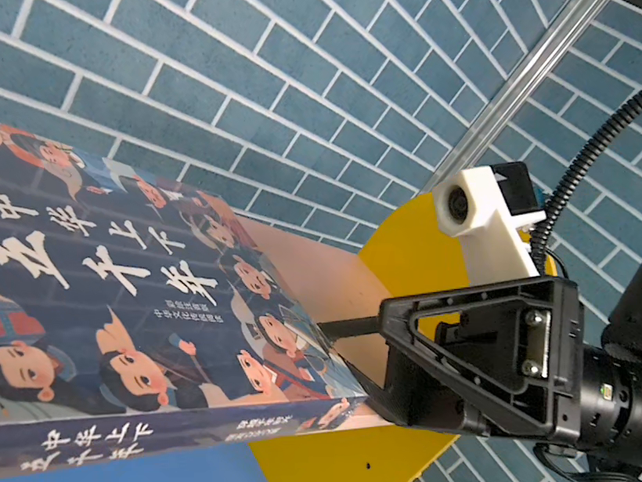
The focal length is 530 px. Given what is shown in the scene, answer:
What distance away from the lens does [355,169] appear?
794 mm

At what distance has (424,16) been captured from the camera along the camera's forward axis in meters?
0.69

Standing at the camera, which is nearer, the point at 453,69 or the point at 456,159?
the point at 453,69

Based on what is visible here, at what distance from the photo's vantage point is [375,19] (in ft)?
2.08

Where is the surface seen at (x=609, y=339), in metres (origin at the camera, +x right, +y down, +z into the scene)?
(0.148, 0.050, 0.298)

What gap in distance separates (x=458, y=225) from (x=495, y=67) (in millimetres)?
622

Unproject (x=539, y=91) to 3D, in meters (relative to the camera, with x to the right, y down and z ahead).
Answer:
(0.330, -0.212, 0.894)

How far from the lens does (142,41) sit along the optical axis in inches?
18.49

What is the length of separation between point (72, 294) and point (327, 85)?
51.3 centimetres

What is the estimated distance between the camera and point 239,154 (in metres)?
0.63

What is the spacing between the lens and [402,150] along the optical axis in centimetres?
83.9

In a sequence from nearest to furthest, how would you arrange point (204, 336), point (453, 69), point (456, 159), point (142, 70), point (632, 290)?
point (204, 336) → point (632, 290) → point (142, 70) → point (453, 69) → point (456, 159)

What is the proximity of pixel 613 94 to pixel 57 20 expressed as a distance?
29.61 inches

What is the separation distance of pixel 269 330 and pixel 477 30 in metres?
0.63

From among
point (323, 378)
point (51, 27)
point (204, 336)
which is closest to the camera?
point (204, 336)

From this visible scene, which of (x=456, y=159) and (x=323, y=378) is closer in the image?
(x=323, y=378)

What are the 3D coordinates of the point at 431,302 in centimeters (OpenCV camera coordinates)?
(4.5, 2.6, 23.3)

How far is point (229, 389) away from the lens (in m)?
0.20

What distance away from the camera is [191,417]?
7.20 inches

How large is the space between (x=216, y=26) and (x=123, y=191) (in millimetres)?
286

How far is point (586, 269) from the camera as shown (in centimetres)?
81.3

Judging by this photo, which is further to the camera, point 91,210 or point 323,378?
point 323,378

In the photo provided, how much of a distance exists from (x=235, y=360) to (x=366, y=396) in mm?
88
